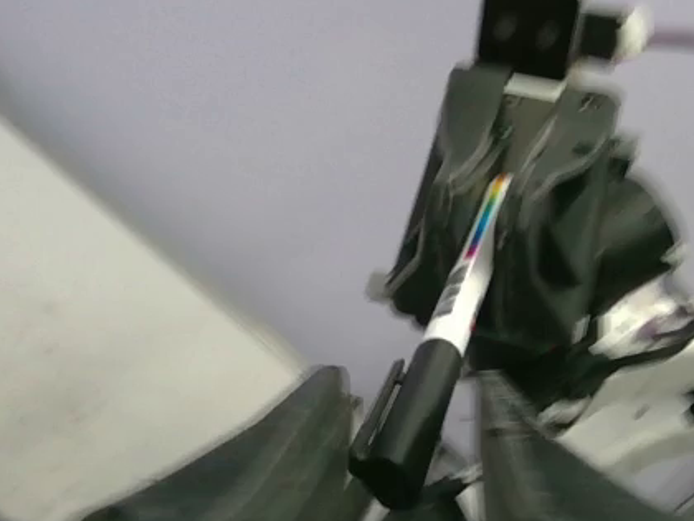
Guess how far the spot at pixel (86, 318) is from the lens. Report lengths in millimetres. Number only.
690
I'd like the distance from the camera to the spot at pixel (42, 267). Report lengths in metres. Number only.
0.711
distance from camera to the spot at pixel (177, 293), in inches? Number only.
31.6
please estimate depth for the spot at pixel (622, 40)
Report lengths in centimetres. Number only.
29.8
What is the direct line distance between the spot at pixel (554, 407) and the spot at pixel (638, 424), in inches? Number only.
7.7
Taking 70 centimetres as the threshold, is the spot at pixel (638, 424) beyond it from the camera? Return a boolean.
False
